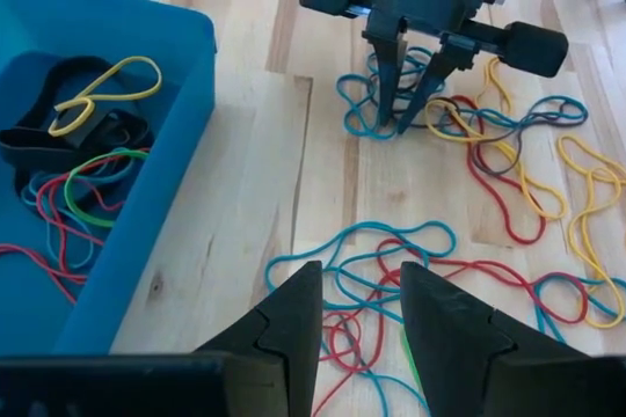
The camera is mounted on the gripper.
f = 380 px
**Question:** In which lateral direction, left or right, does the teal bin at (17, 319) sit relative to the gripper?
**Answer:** left

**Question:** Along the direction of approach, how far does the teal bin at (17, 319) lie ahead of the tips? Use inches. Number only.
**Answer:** 3.5

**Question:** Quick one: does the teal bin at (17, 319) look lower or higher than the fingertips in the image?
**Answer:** lower

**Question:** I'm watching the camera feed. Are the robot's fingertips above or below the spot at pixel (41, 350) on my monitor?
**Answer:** above

